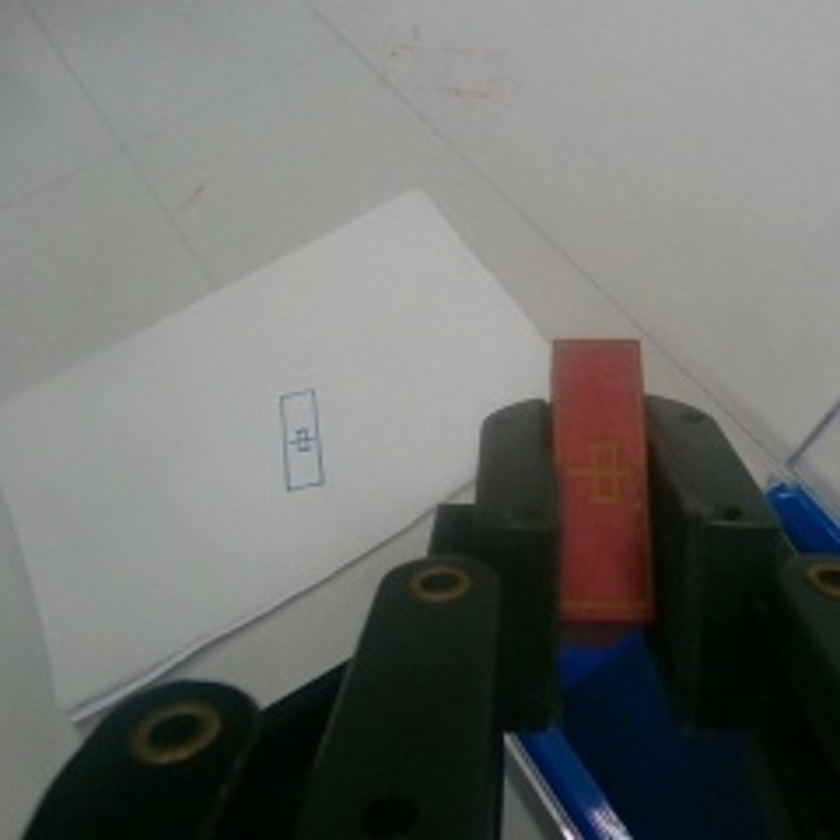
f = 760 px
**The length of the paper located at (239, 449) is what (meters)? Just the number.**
0.145

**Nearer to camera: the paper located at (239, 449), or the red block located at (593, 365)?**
red block

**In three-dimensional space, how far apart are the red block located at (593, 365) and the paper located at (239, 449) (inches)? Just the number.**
5.4

